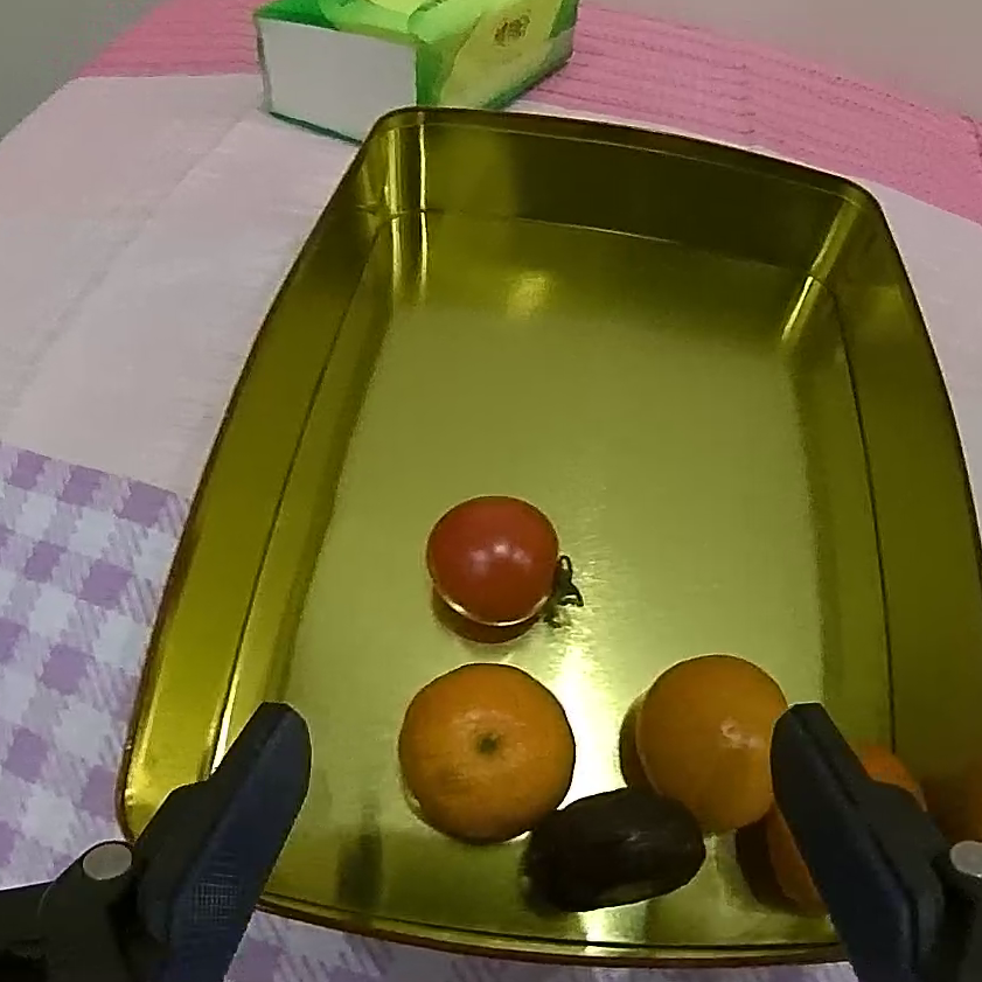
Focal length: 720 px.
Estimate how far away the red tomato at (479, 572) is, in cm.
16.8
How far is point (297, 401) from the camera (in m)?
0.189
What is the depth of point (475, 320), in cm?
22.9
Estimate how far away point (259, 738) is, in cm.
9.5
